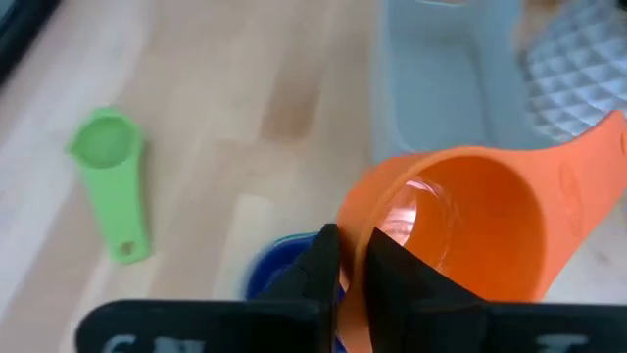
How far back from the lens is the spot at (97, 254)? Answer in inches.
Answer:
I'd say 9.9 inches.
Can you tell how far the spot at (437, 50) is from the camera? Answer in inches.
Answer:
It's roughly 14.3 inches from the lens.
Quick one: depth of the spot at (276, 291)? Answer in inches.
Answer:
The camera is 2.4 inches from the spot at (276, 291).
